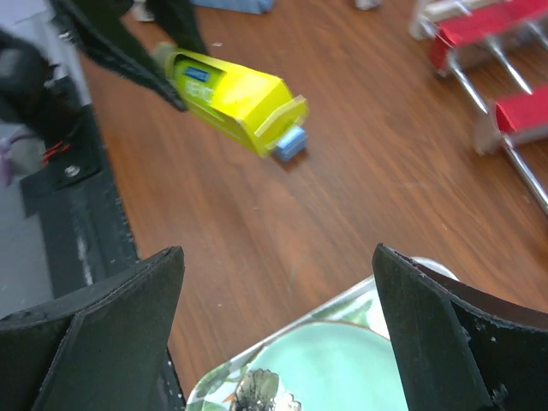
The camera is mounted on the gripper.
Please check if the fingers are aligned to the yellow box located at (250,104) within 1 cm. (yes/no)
no
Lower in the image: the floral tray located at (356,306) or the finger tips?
the floral tray located at (356,306)
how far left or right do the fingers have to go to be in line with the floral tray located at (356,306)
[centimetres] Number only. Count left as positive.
-8.1
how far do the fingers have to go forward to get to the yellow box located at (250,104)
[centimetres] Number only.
8.5
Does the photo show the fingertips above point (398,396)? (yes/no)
yes
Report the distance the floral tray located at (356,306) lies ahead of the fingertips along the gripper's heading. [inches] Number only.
2.7
